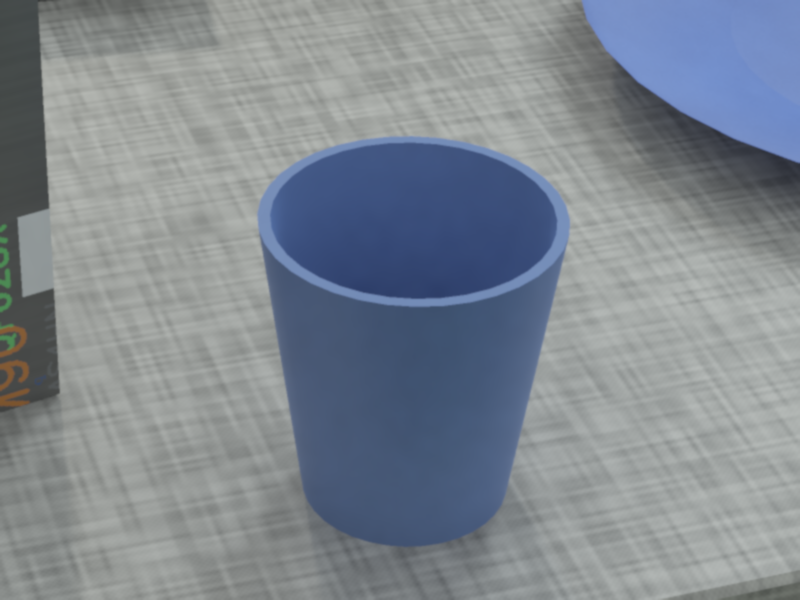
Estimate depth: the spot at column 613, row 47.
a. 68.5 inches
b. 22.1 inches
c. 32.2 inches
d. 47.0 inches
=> c. 32.2 inches
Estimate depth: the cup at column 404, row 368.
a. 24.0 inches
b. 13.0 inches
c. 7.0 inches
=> a. 24.0 inches
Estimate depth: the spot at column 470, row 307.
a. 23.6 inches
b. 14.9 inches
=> a. 23.6 inches
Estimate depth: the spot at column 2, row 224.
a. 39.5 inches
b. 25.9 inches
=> b. 25.9 inches
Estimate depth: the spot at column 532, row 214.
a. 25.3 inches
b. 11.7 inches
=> a. 25.3 inches
